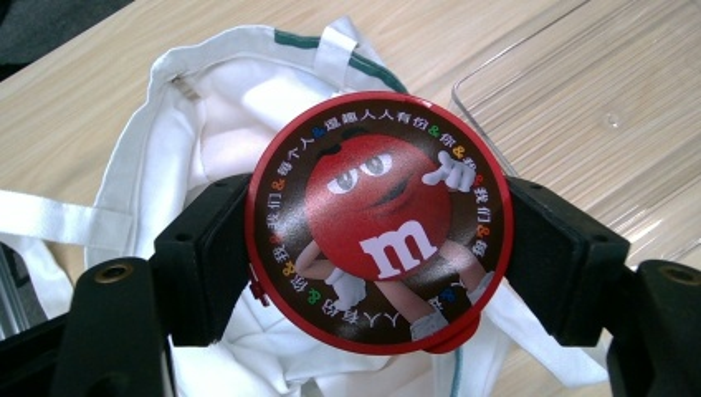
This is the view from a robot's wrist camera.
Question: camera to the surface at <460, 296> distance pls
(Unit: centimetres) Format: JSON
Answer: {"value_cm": 8.3}

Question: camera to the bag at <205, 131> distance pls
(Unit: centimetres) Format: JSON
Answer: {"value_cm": 29.5}

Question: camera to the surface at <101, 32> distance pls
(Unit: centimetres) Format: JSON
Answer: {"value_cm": 34.8}

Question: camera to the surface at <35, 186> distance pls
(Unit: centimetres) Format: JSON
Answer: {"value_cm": 33.0}

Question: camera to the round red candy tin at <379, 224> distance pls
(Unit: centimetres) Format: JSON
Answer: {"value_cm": 8.6}

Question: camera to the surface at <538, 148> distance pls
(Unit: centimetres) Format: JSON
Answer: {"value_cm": 29.8}

